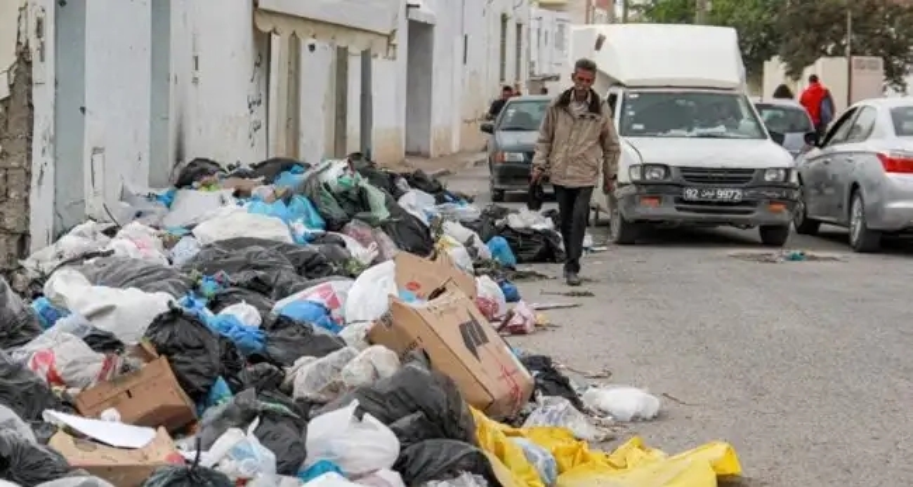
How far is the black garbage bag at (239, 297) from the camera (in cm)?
1438.8
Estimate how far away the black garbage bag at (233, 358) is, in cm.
1139.5
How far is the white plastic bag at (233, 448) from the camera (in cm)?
888.4
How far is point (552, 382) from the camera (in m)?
12.946
